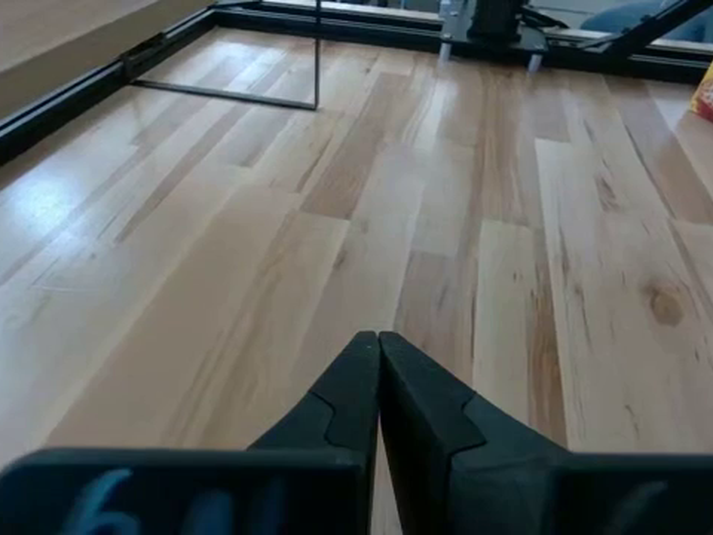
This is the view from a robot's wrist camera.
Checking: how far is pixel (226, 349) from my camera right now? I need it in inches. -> 10 in
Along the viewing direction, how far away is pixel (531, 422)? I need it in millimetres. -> 224 mm
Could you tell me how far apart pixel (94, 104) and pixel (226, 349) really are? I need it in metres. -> 0.34 m
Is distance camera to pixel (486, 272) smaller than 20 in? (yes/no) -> yes
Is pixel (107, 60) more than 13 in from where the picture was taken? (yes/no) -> no
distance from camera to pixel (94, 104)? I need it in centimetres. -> 45 cm
